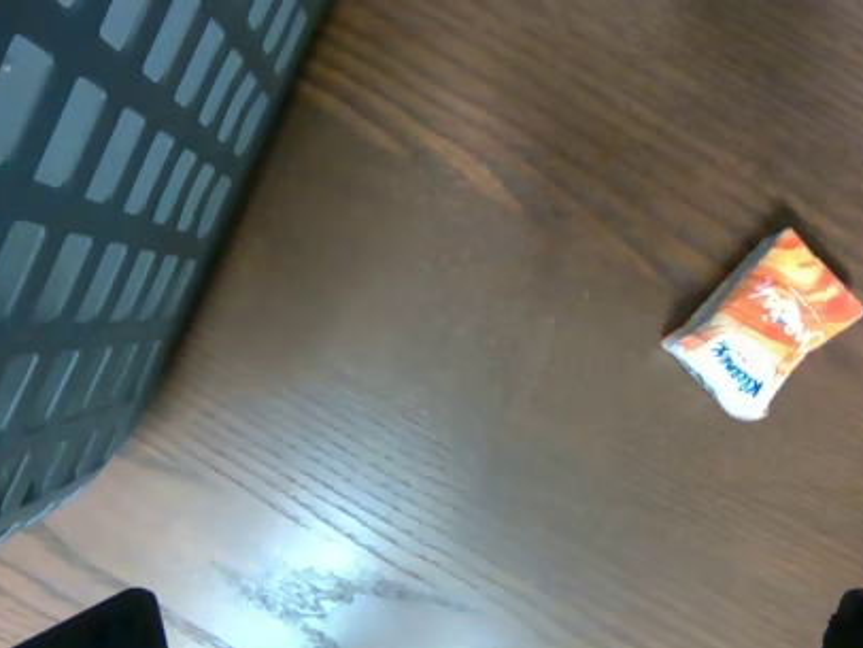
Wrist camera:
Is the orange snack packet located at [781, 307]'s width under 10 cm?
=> yes
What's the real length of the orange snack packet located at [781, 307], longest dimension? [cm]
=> 7.4 cm
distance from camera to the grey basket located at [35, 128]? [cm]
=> 14.9 cm
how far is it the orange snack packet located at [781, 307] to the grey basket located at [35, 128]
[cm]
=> 27.1 cm
